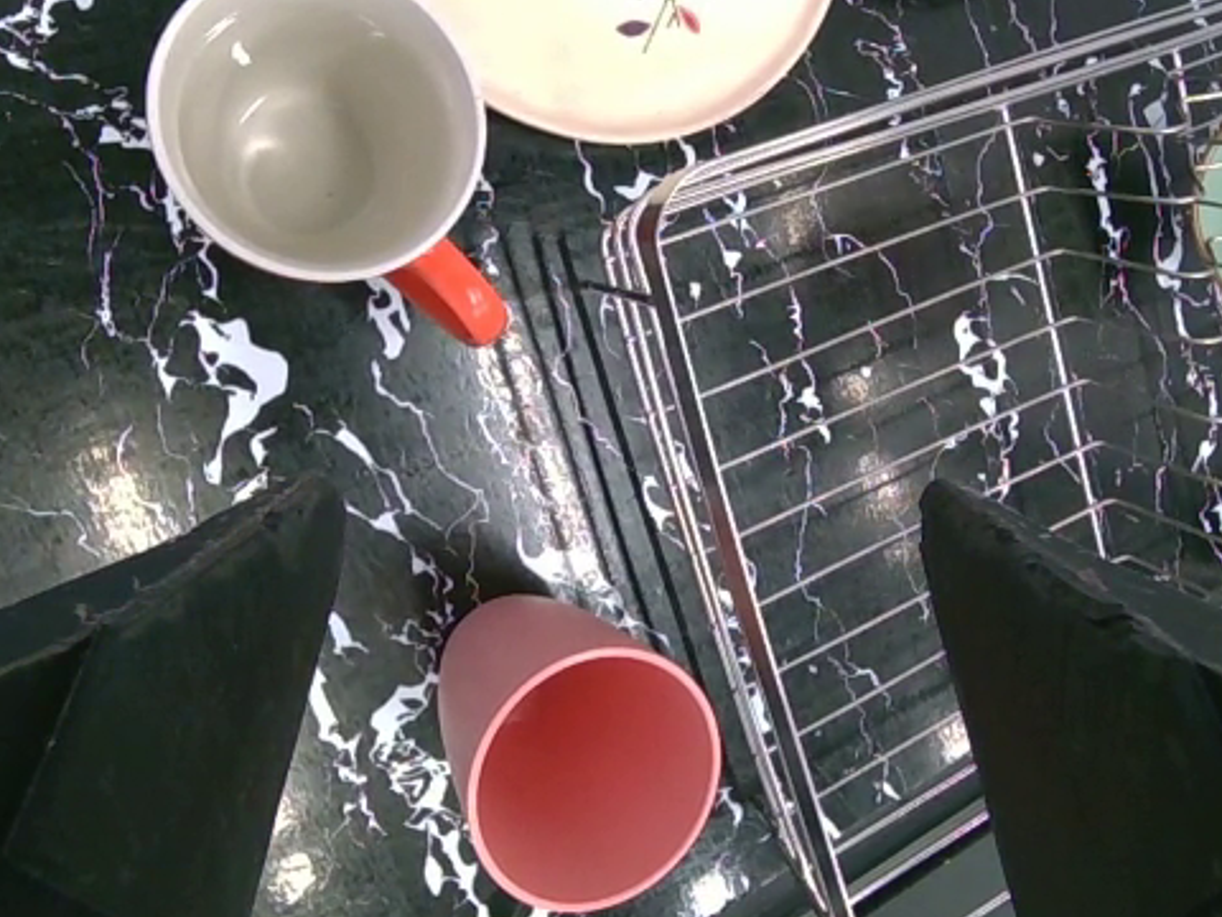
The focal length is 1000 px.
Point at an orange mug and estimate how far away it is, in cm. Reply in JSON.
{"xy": [319, 118], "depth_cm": 33.5}
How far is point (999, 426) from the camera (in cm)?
46.8
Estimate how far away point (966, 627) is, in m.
0.130
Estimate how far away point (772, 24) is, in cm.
39.9
